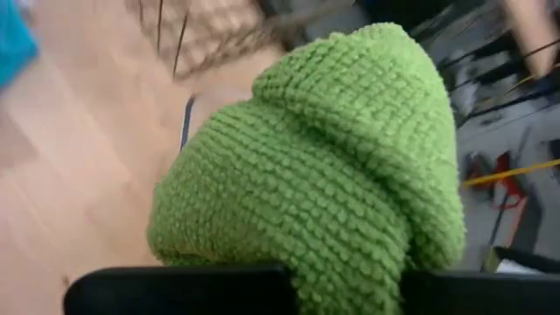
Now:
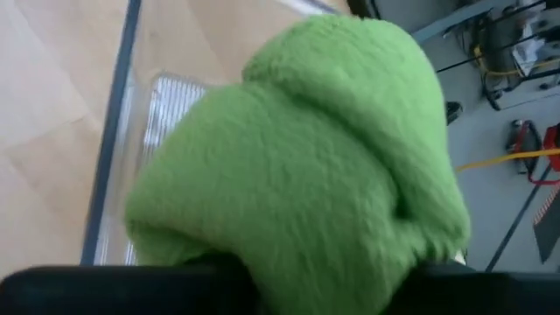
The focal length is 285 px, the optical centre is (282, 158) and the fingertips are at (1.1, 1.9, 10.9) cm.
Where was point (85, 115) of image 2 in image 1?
[131, 180]
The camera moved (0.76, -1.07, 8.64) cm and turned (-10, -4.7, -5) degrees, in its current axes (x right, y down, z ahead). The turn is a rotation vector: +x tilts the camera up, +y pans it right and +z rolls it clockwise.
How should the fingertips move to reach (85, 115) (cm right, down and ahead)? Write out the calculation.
Match in image 1: (131, 180)
Lens distortion: small
Without the rotation = (131, 180) rotated by (10, 4.7, 5) degrees = (160, 118)
Disparity in x = 160 - 85 = 75 px
Pixels from centre = 160 - 282 = -122 px
Depth = (focal length * move right - pixels from centre * move ahead) / disparity = (285 * 0.76 - (-122) * 8.64) / 75 = (216.6 - (-1054.08)) / 75 = 1270.68 / 75 = 16.9 cm
Right of the camera ≈ -11.9 cm
Down from the camera ≈ -2.6 cm
From the fingertips = (right, down, depth) - fingertips = (-11.9, -2.6, 16.9) - (1.1, 1.9, 10.9) = (-13.0, -4.5, 6.0) cm
Is that point where the fingertips would close? no
